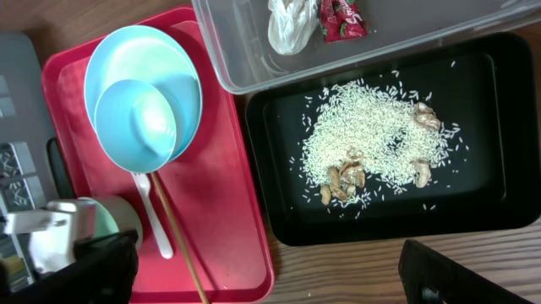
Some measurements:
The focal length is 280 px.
**Determine the lateral and vertical displacement of the end effector required to align it with the black tray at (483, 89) in the gripper frame. (in meters) Just the number. Use signs: + is right and up.**
0.222, 0.013

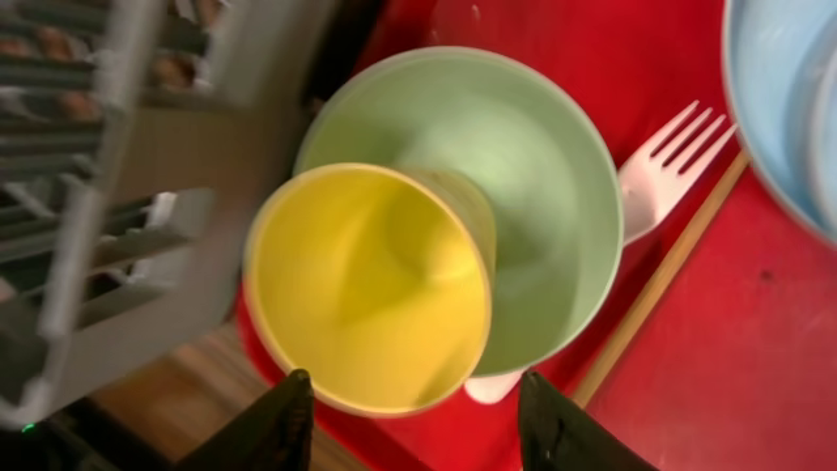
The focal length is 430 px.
**Determine the lateral and vertical displacement of the end effector required to align it with the light-green bowl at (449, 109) in the gripper frame. (in meters) Just the number. Use signs: + is right and up.**
0.013, 0.048

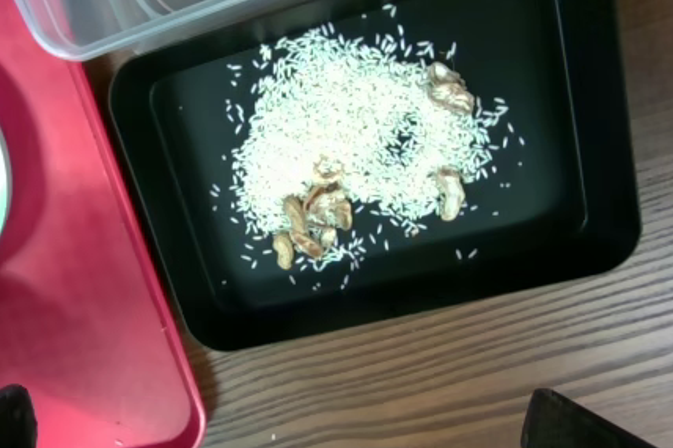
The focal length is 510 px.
**Determine the lateral and vertical displacement of the end effector required to align it with the black tray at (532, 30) in the gripper frame. (in meters) Just the number. Positive means right and up.**
0.144, 0.052

